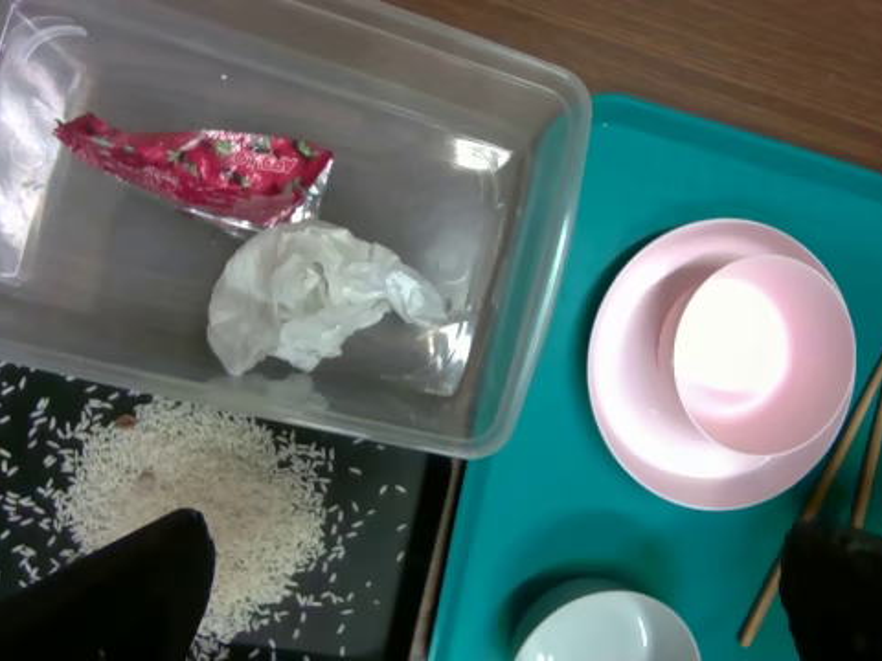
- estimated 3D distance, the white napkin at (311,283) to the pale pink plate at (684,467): 26 centimeters
